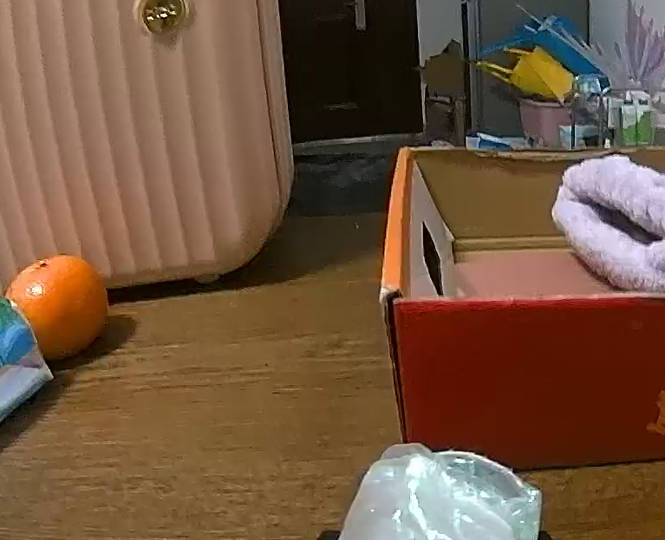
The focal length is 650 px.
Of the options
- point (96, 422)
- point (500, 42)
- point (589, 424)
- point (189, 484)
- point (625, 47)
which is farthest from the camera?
point (500, 42)

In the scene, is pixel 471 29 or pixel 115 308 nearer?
pixel 115 308

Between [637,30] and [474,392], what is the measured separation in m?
2.31

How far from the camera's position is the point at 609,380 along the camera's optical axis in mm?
196

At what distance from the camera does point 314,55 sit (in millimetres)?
4582

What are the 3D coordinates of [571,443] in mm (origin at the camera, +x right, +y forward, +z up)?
(83, 209, -59)

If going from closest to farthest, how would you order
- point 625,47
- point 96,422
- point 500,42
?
point 96,422, point 625,47, point 500,42

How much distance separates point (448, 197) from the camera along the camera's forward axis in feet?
1.35

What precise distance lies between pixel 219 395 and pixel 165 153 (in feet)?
0.52

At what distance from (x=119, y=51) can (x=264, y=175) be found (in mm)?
121

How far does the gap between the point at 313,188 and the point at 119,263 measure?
2.826 feet

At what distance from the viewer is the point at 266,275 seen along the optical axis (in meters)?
0.43

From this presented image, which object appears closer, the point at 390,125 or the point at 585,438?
the point at 585,438

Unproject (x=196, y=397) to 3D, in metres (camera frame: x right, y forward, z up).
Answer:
(-0.065, 0.298, -0.058)

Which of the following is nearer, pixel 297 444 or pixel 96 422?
pixel 297 444

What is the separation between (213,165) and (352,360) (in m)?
0.15

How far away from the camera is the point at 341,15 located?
4.46 m

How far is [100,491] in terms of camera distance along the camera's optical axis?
24.1 cm

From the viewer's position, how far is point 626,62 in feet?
7.24

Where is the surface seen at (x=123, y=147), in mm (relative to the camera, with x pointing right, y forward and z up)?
(-127, 377, 77)

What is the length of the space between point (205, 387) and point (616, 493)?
0.19m

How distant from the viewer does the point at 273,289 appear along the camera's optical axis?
0.40m

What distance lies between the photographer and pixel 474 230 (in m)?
0.42
